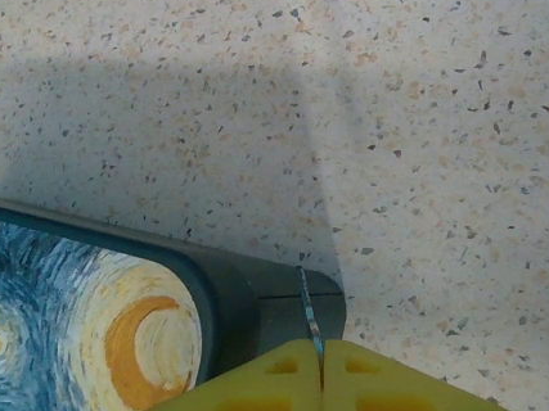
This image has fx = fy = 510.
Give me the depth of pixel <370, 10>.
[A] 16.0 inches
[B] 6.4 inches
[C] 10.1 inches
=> [B]
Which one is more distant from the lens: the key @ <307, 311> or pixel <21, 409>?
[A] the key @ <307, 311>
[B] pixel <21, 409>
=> [A]
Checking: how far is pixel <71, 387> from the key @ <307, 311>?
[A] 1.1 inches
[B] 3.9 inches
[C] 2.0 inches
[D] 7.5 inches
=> [C]
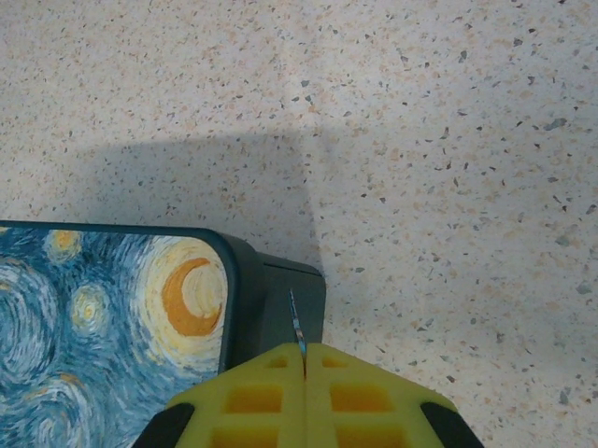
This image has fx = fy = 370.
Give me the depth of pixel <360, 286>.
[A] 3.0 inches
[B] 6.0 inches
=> [B]
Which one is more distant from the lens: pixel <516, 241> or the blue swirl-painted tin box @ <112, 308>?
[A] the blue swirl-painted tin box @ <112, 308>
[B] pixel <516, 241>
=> [B]
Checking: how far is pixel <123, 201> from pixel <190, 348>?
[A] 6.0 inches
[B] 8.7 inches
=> [A]
